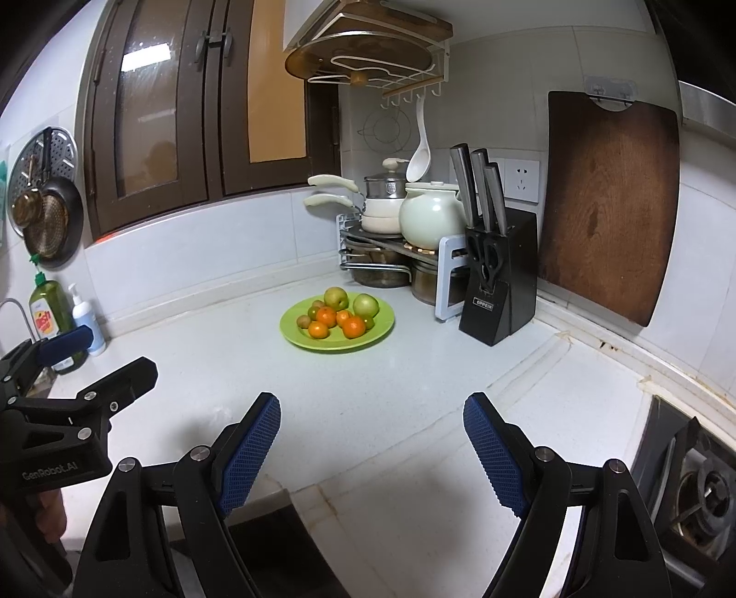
Prompt: Estimate depth: the surface at (254, 491).
Response: Roughly 9.6 inches.

Prompt: Tell me how far into the scene the surface at (452, 254) sits, measured from the camera.
Response: Roughly 19.5 inches.

Prompt: Say the depth of the surface at (491, 128).
Response: Somewhere near 19.2 inches.

Prompt: how far past the surface at (395, 472) is the surface at (353, 357), depth-wise
Response: Depth difference is 7.5 inches.

Prompt: From where this photo was taken, how far away is the surface at (562, 388)?
Response: Somewhere near 14.2 inches.

Prompt: Where along the depth axis is the surface at (520, 247), counting from the camera?
Response: Its depth is about 15.9 inches.

